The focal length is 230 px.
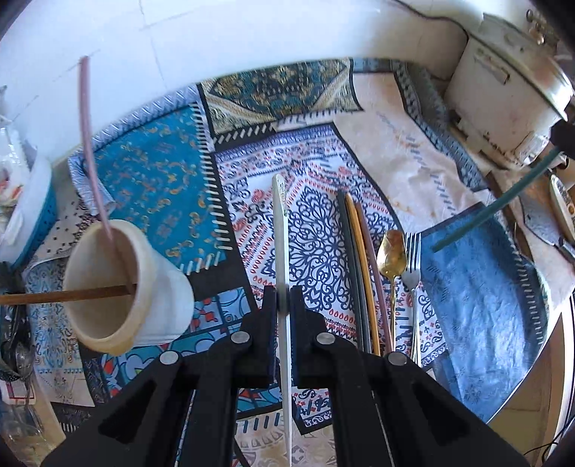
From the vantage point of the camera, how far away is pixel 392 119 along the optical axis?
327 millimetres

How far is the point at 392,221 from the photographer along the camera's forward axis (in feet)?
0.783

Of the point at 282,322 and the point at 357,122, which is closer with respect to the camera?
the point at 282,322

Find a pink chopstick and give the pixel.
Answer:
(88, 150)

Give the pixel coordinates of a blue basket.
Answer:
(32, 214)

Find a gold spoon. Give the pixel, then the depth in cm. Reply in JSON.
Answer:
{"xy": [391, 252], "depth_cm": 21.8}

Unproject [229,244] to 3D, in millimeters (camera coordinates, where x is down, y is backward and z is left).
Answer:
(11, -226, 58)

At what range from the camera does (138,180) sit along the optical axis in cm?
25.9

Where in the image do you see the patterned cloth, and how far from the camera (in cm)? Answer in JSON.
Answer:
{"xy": [314, 225], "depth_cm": 23.8}

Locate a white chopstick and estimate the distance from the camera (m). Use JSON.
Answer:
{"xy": [281, 233], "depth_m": 0.128}

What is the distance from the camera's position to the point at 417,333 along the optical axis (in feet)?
0.621

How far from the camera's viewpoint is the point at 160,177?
10.27 inches

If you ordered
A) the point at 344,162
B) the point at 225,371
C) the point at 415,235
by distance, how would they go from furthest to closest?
the point at 344,162 → the point at 415,235 → the point at 225,371

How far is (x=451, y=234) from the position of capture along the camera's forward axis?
239 millimetres

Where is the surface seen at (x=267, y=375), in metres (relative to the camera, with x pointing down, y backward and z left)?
(0.048, -0.067, 0.007)

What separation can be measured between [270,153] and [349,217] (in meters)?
0.124

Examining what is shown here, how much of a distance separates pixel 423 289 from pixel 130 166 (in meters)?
0.408

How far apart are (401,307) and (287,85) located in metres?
0.337

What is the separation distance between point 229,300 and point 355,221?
148 mm

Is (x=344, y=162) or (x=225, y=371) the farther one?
(x=344, y=162)

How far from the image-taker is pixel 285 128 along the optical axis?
0.966 feet

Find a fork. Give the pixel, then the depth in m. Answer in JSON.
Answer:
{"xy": [412, 255], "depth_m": 0.221}

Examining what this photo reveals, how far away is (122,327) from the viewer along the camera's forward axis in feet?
0.333
